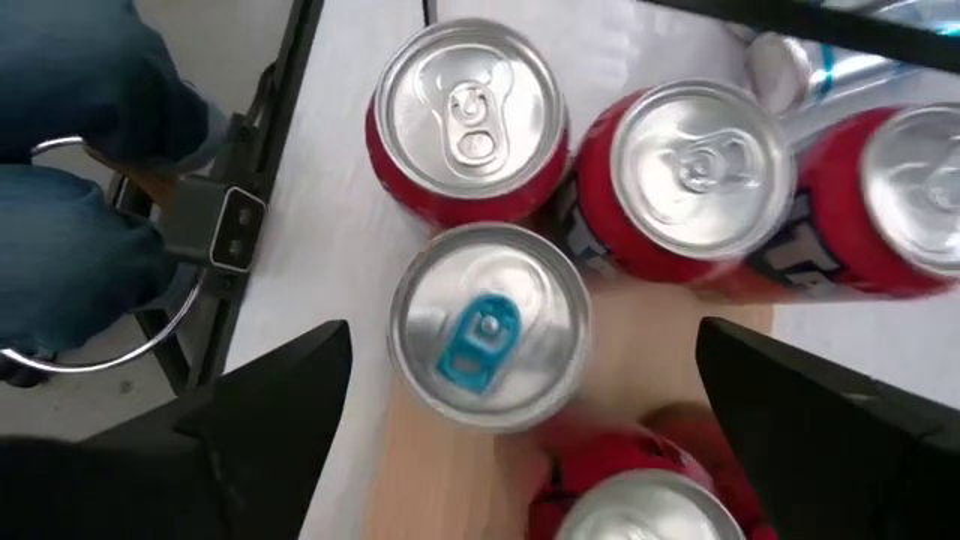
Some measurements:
### If you cut the photo vertically between the silver can at (x=491, y=332) and the cylindrical blue-tabbed aluminium can at (x=807, y=74), would the cylindrical blue-tabbed aluminium can at (x=807, y=74) be on the right-hand piece?
yes

### Does a leftward nudge carry the red can at (x=864, y=245) away from the centre or toward the centre of the image?
toward the centre

### Trimming the picture from its left side, which would disappear sooner: the cylindrical blue-tabbed aluminium can at (x=807, y=74) or the silver can at (x=491, y=332)?
the silver can

### In a depth map where nearer surfaces are rendered brighter, which of the cylindrical blue-tabbed aluminium can at (x=807, y=74) or the red can at (x=864, y=245) would appear brighter?
the red can

### If the red can at (x=864, y=245) were pushed a little toward the right edge of the frame, would it get farther from the centre?
yes

